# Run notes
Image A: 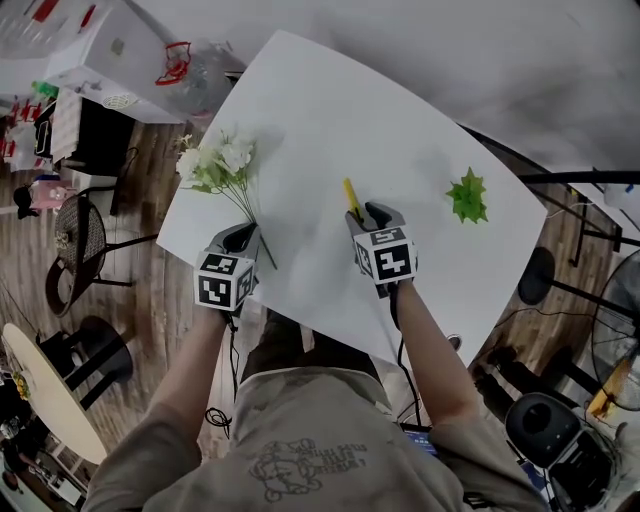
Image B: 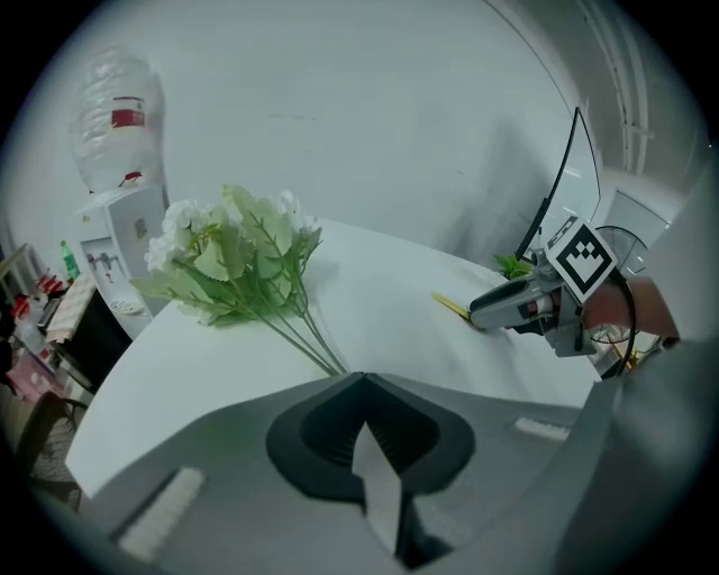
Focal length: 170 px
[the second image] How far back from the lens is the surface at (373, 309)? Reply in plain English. In camera coordinates, the surface at (373, 309) has a depth of 8.3 inches.
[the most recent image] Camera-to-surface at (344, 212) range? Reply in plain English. From where the picture was taken, the surface at (344, 212) is about 25.2 inches away.
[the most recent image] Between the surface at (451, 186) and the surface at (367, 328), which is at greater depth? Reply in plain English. Depth comparison of the surface at (451, 186) and the surface at (367, 328): the farther is the surface at (451, 186).
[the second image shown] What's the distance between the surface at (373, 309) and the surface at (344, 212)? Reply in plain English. The distance from the surface at (373, 309) to the surface at (344, 212) is 21.5 inches.
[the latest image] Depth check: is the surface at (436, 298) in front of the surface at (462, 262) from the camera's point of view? yes
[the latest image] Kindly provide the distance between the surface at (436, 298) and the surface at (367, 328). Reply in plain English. Straight-line distance, the surface at (436, 298) to the surface at (367, 328): 5.8 inches.
